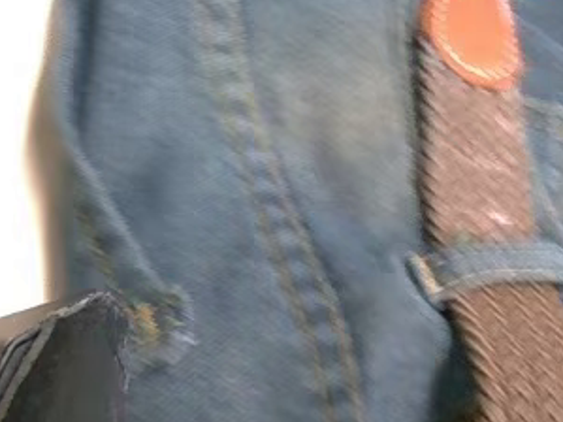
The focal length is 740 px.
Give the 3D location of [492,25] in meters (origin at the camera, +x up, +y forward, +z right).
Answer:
(0.044, 0.183, 0.051)

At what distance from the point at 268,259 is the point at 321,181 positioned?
0.068ft

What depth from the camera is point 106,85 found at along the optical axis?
13.7 cm

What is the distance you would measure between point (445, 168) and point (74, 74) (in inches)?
2.93

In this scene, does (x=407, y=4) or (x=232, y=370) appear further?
(x=407, y=4)

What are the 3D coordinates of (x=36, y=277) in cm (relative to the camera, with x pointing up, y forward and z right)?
(-1.1, 12.6, -4.1)

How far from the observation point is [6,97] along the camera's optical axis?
0.458 ft

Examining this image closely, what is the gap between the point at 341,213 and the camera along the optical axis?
14.2 centimetres

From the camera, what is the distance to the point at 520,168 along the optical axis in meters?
0.17

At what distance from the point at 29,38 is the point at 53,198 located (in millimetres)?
34

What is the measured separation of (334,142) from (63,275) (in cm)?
5.8

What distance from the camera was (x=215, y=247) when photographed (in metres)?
0.13

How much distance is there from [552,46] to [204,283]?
0.406 ft

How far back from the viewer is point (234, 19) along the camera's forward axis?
0.15 meters

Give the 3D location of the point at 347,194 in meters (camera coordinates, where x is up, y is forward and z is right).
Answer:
(0.003, 0.145, 0.013)

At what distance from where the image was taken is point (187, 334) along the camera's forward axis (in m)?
0.12

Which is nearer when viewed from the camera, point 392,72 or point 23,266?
point 23,266

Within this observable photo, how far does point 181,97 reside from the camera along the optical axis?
0.14 meters

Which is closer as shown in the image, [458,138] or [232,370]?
[232,370]

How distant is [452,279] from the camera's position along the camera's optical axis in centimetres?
13.7

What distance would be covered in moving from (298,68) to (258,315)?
0.06 metres
